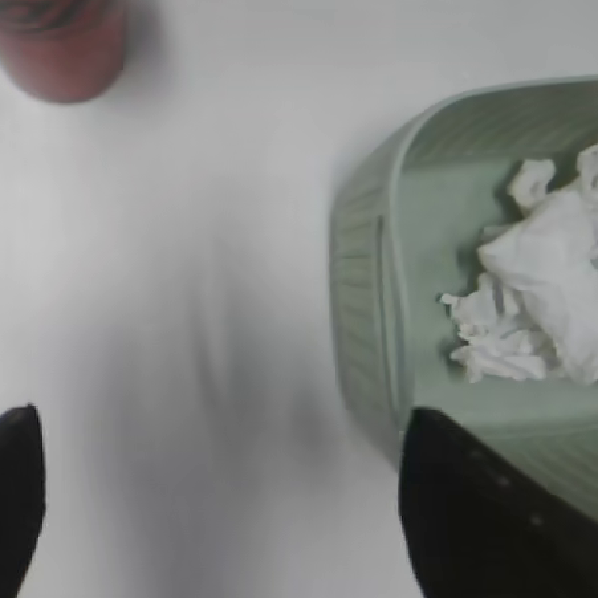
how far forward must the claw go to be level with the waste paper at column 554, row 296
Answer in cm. roughly 16.8 cm
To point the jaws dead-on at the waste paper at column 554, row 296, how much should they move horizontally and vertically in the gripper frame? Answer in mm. right 148 mm and down 33 mm
